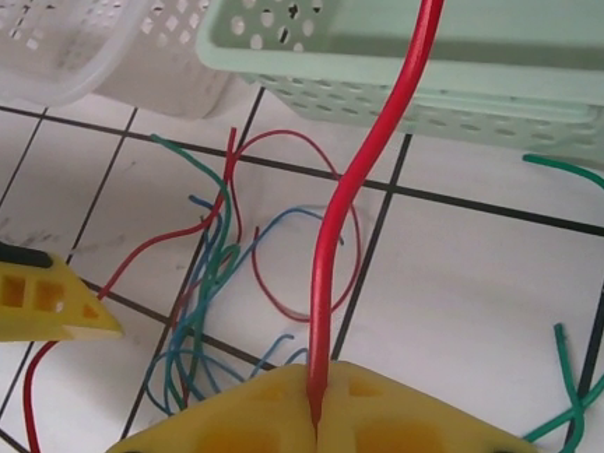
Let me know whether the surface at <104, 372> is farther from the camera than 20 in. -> No
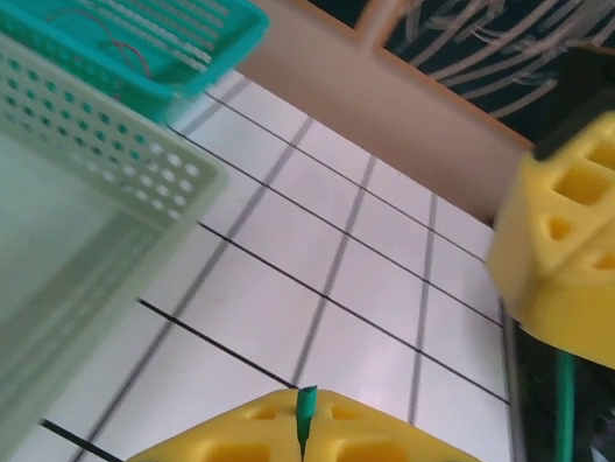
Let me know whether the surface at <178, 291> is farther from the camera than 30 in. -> No
